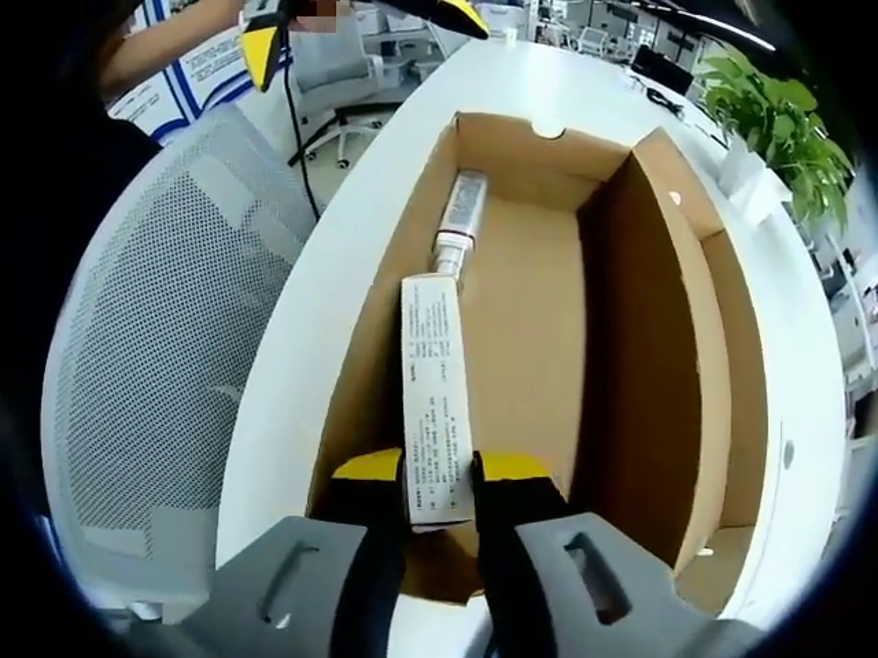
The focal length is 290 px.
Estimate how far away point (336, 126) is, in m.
1.539
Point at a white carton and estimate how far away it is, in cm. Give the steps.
Location: (434, 369)
Endpoints: (404, 403), (467, 401)
Size in pixels = √((467 - 404)² + (403 - 401)²) = 63 px
Real size ≈ 2.7 cm
Depth = focal length × real size / size in pixels = 290 × 2.7 / 63 = 12.4 cm
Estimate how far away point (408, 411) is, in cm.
11.9
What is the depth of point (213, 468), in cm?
18.9
